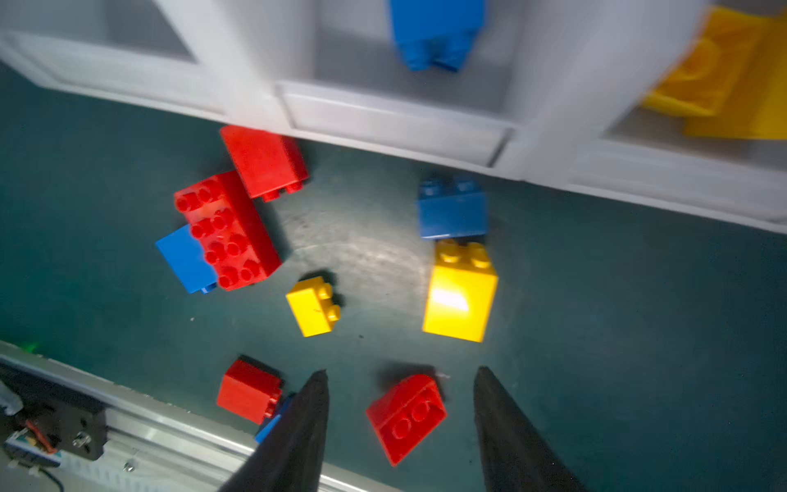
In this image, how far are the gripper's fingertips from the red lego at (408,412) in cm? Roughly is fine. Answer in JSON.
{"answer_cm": 12}
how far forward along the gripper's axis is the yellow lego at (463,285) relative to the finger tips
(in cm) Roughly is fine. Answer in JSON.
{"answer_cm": 5}
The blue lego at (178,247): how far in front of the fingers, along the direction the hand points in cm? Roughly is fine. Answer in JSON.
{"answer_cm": 9}
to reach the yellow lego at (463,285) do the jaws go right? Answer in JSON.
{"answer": true}
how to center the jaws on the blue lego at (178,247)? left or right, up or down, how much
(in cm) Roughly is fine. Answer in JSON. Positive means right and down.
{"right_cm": -13, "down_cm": 0}
